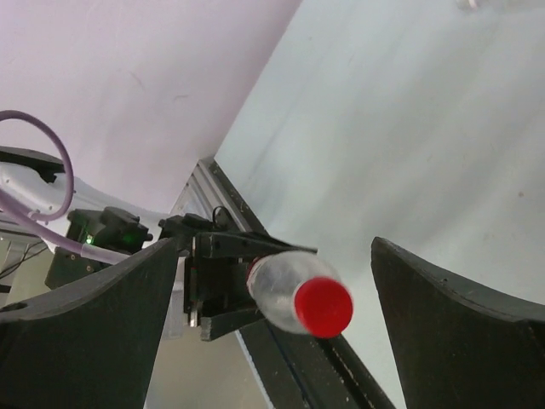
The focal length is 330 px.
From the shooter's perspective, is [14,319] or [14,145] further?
[14,145]

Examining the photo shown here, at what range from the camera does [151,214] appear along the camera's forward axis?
0.544 m

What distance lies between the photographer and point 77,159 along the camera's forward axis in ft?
2.389

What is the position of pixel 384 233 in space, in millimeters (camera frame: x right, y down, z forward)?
(135, 33, 416)

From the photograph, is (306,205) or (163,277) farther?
(306,205)

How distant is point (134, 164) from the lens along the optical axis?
31.13 inches

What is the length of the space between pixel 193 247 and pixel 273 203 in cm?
30.5

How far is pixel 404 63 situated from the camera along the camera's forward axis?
1.511 ft

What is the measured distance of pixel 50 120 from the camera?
2.182 feet

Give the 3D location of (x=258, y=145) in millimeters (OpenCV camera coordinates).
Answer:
(-36, -124, 676)

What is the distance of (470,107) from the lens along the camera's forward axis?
0.376 meters

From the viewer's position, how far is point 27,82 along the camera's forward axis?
2.017 ft

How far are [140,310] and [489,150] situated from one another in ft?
1.226

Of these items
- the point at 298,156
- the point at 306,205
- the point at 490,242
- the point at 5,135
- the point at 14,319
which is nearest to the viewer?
the point at 14,319

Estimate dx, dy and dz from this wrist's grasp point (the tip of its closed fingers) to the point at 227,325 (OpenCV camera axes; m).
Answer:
(-0.043, 0.091, 0.152)

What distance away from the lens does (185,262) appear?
0.300 m

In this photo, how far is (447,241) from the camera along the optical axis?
1.170ft

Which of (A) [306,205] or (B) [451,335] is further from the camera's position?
(A) [306,205]

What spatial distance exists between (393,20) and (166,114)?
507 mm

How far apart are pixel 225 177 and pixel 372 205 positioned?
39.8cm

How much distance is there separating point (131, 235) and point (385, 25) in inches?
18.56

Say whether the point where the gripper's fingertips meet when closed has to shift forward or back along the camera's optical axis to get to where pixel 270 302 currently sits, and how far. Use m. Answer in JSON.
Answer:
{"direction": "forward", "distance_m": 0.088}

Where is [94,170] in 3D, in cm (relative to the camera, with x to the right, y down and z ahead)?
(-41.7, -8.2, 75.7)

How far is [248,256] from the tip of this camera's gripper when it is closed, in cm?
17.6

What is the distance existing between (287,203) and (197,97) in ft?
1.239

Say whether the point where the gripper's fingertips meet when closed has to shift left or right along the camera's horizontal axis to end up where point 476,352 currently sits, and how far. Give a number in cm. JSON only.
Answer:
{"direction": "right", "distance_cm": 4.4}

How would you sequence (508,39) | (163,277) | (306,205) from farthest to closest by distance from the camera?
(306,205) → (508,39) → (163,277)
